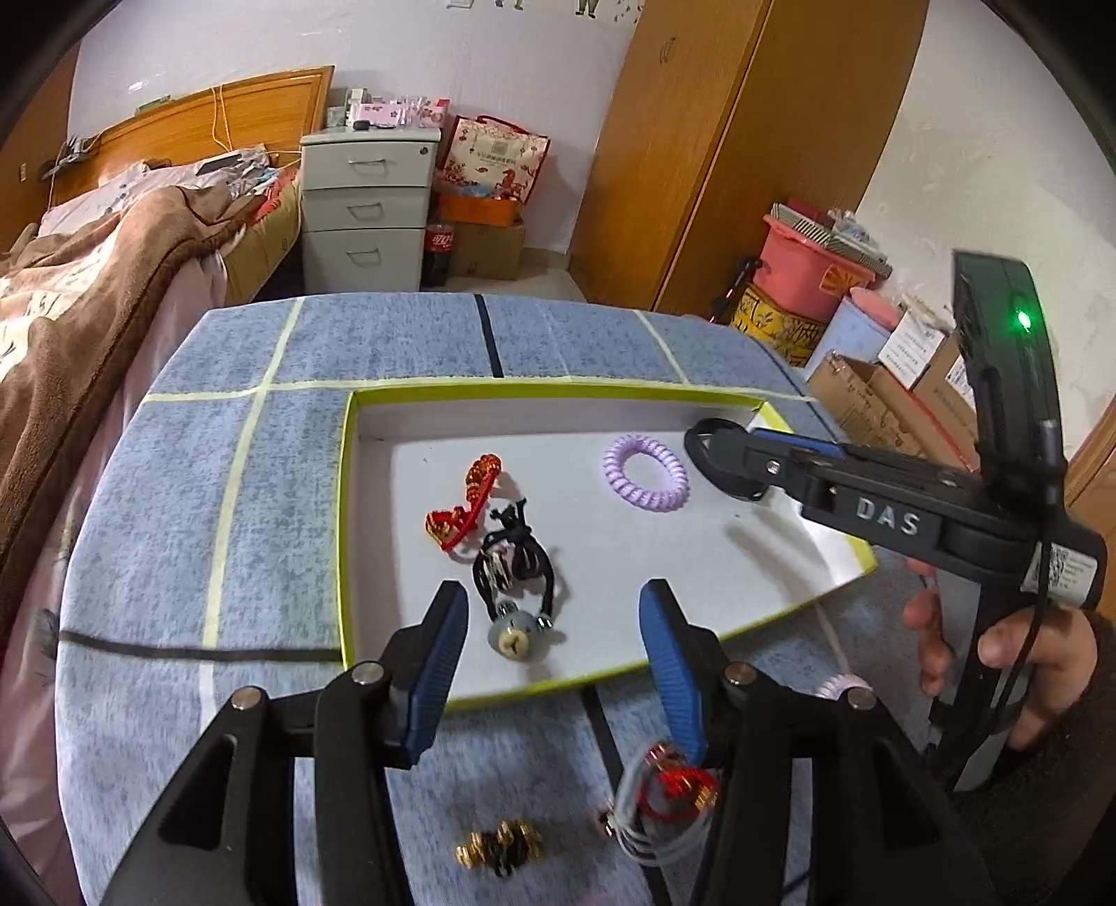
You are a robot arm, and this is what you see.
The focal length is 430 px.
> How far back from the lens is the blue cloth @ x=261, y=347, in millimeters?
246
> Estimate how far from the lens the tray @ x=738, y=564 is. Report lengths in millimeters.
219
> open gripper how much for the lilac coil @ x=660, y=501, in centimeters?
5.3
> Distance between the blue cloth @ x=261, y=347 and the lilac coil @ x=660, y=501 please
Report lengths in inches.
11.4
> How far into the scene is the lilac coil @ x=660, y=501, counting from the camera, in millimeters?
227
